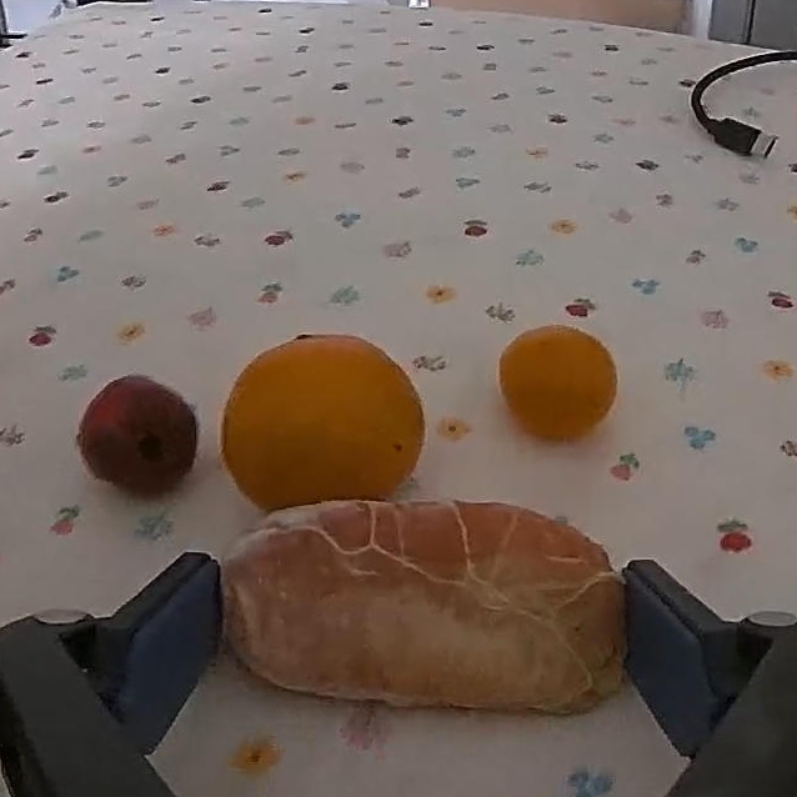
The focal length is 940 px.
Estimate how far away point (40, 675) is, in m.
0.080
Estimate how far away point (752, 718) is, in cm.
7.4
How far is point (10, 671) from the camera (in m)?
0.080
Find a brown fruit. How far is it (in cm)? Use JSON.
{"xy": [135, 435], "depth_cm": 18.2}
